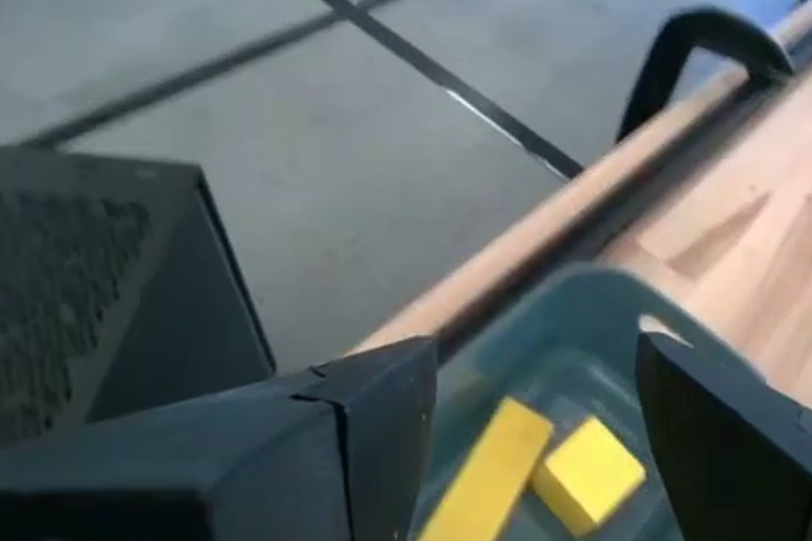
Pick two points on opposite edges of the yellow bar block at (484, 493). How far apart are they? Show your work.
Real size ~ 2.4 cm
Endpoints: (455, 477), (511, 508)
Apparent size = sqrt((511 - 455)**2 + (508 - 477)**2) = 64 px
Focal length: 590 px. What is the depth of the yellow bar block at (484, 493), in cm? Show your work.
Depth = focal length * real size / apparent size = 590 * 2.4 / 64 = 22.1 cm
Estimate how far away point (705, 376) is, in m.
0.084
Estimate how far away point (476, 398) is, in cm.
24.8
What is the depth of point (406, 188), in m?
1.493
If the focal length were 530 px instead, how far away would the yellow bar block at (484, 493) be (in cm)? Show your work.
Depth = focal length * real size / apparent size = 530 * 2.4 / 64 = 19.9 cm
